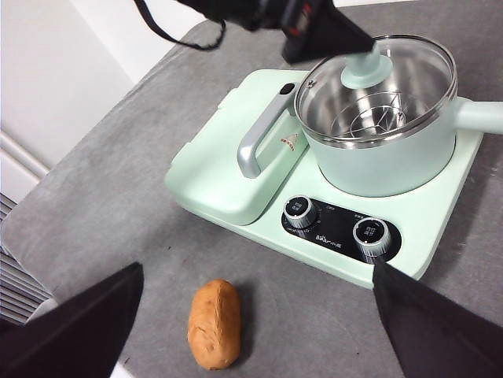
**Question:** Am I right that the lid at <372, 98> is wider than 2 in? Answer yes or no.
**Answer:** yes

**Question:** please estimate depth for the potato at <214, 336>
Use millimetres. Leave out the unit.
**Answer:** 375

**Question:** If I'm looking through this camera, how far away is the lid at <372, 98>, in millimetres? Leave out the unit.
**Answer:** 385

